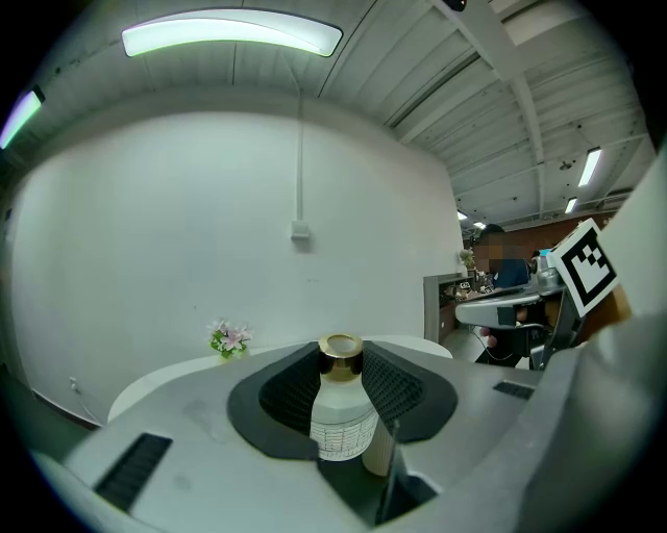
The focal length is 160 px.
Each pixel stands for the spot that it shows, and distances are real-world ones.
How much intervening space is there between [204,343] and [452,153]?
341.0 cm

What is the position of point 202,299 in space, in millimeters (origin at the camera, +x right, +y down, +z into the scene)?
(-562, 138, 537)

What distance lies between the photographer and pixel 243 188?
655 millimetres

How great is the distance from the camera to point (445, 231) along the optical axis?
4.935 ft

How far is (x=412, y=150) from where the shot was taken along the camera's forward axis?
1.439 m

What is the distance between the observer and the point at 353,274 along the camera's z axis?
0.889m

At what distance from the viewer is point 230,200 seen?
62.5 centimetres

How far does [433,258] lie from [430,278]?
28.4cm

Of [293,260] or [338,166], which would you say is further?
[338,166]

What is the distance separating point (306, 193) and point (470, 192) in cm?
404.6

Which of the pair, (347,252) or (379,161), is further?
(379,161)

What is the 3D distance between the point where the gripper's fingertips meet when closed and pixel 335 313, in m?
0.728

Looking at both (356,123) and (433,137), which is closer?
(356,123)

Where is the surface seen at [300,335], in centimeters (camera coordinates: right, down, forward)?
(-17.4, 33.6, 71.4)

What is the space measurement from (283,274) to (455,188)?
3974 mm

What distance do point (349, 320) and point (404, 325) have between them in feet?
1.579

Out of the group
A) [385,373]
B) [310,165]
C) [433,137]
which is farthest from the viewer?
[433,137]

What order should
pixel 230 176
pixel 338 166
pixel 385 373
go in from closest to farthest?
pixel 385 373, pixel 230 176, pixel 338 166

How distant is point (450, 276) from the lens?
131.1 cm

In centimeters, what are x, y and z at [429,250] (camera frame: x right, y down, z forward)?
(84.0, -14.6, 129.4)

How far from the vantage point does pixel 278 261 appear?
710mm

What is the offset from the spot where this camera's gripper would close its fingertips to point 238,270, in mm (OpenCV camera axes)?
(-438, -37, 512)

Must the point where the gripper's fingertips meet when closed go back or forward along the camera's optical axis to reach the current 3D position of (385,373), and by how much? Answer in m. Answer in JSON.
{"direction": "back", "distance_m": 0.035}

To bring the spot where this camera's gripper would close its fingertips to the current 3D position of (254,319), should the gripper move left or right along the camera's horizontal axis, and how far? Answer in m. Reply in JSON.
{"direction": "left", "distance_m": 0.369}

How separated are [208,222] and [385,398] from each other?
825mm

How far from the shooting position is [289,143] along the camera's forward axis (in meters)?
0.780

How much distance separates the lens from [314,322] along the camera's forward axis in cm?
75.5
